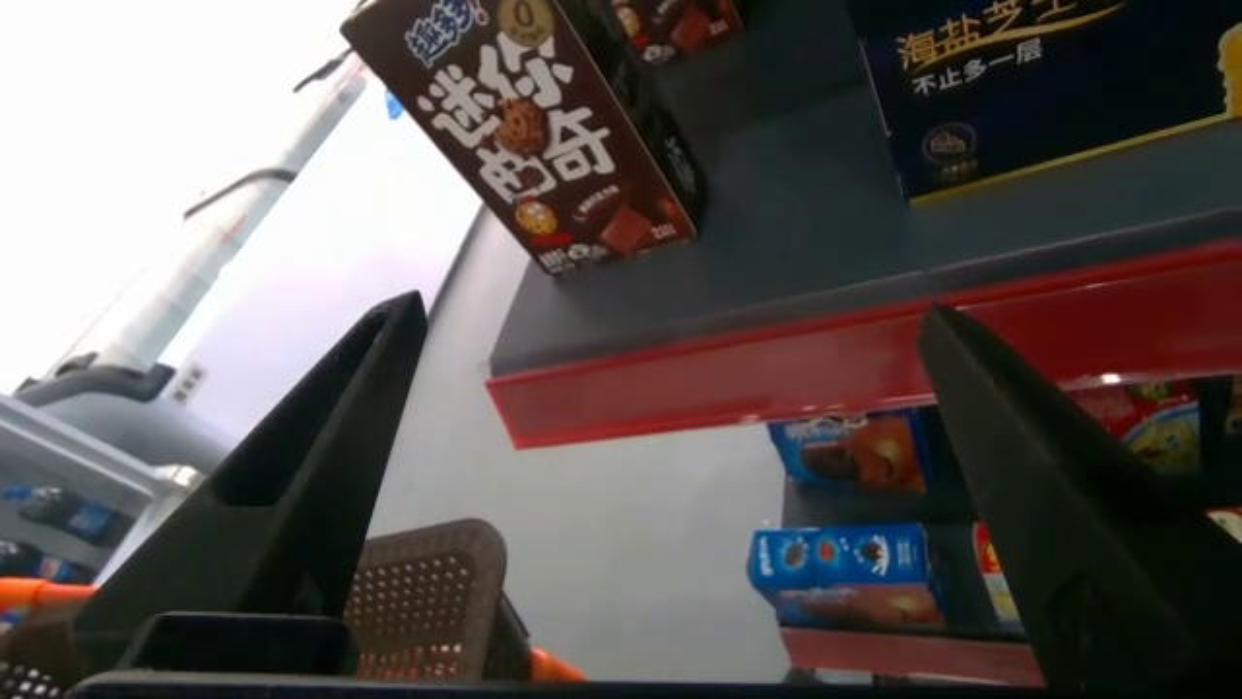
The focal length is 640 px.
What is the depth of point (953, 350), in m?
0.115
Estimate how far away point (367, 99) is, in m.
2.225
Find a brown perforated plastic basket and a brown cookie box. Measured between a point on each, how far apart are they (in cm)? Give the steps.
Brown perforated plastic basket: at (433, 622), depth ~ 36.3 cm
Brown cookie box: at (528, 94), depth ~ 24.9 cm
Gap across the image ~ 26.4 cm
Depth gap = 36.3 - 24.9 = 11.4 cm
Straight-line distance = sqrt(gap across the image**2 + depth gap**2) = sqrt(26.4**2 + 11.4**2) = 28.8 cm
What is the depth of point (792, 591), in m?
0.501
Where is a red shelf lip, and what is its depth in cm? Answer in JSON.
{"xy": [1132, 319], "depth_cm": 19.0}
